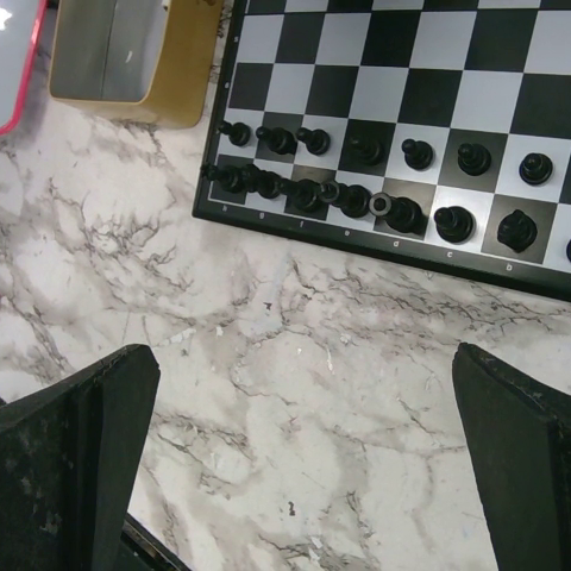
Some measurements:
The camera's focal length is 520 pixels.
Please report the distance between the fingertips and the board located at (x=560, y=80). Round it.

approximately 8 in

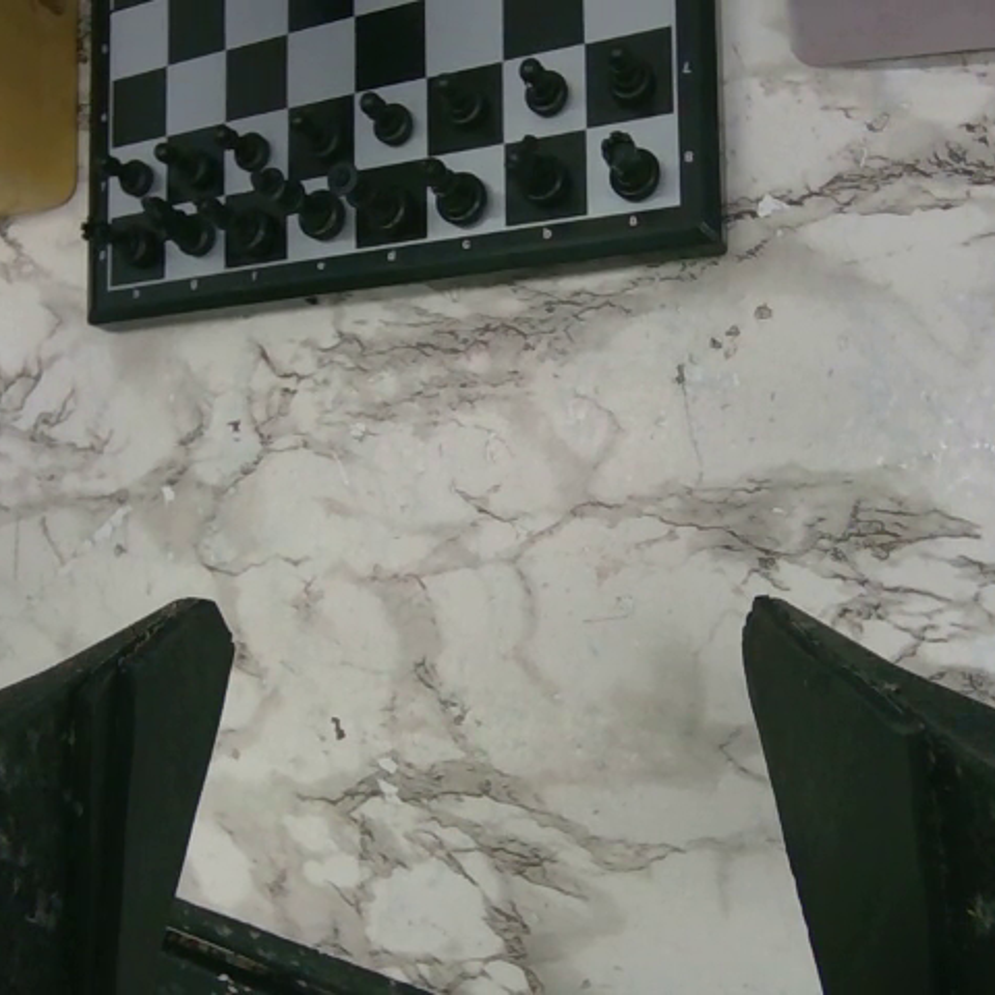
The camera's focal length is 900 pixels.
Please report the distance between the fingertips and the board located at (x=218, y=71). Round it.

approximately 13 in

